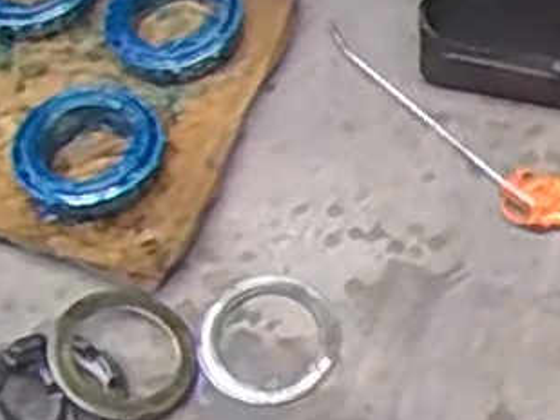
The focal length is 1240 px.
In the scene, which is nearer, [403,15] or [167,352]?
[167,352]

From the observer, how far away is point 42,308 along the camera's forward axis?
1137 millimetres

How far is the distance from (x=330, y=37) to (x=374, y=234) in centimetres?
24.4

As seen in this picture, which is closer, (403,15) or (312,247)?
(312,247)

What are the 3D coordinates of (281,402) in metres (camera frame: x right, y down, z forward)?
(0.002, 0.165, 1.067)

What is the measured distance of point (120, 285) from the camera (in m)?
1.126

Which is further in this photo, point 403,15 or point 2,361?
point 403,15

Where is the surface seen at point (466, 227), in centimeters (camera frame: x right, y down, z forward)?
(17.3, 1.6, 113.9)

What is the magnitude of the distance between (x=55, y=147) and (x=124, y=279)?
6.58 inches

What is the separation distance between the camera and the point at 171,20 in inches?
51.31

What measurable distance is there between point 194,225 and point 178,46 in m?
0.198

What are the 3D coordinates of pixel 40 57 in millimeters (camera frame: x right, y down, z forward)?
(-244, -157, 1292)

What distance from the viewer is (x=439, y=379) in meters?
1.065

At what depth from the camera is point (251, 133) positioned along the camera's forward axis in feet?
4.053

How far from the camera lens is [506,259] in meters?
1.120

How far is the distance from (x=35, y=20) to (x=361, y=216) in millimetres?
407

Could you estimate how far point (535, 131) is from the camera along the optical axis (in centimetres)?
119.9

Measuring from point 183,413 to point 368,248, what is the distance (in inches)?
8.76

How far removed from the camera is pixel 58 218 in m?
1.172

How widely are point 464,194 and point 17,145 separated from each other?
1.391ft

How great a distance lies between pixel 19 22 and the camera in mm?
1291
